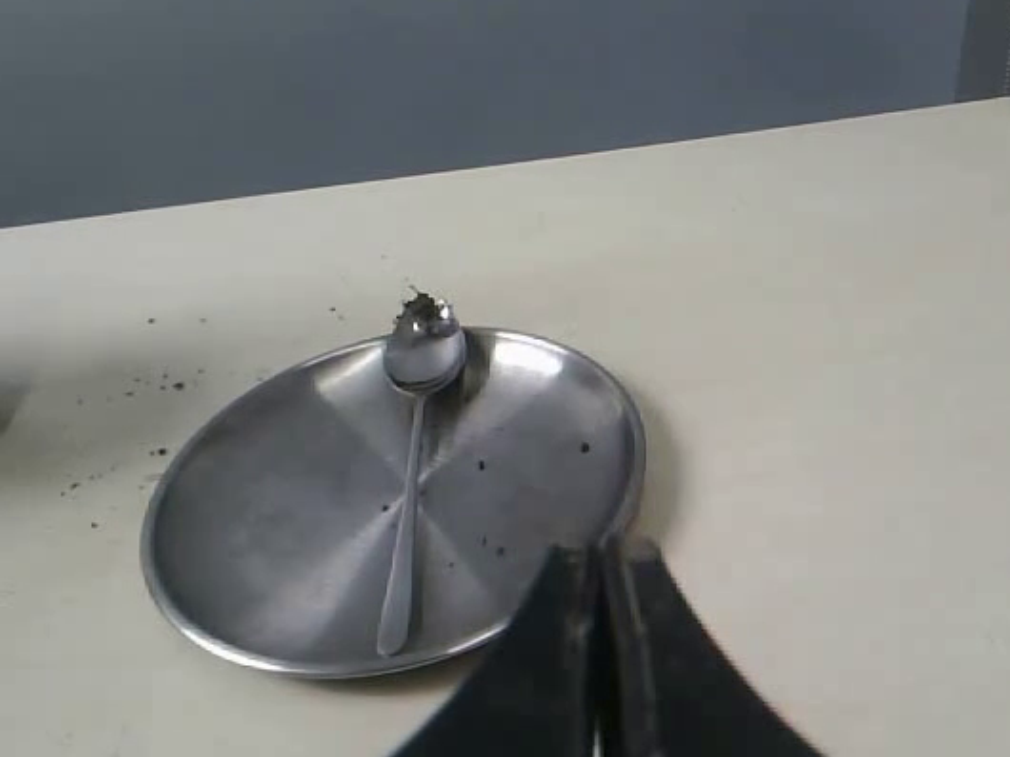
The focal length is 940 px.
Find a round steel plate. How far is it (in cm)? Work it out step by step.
Location: (273, 513)
Edges: (148, 585), (640, 421)
Size in the image = sqrt((640 - 148)^2 + (585 - 421)^2) = 519 px
True size ≈ 20.4 cm
Depth = focal length * true size / size in the image = 940 * 20.4 / 519 = 36.9 cm
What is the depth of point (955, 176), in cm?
60.9
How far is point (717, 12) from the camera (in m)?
0.86
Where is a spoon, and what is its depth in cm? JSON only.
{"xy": [425, 347], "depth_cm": 44.3}
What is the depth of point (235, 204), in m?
0.68
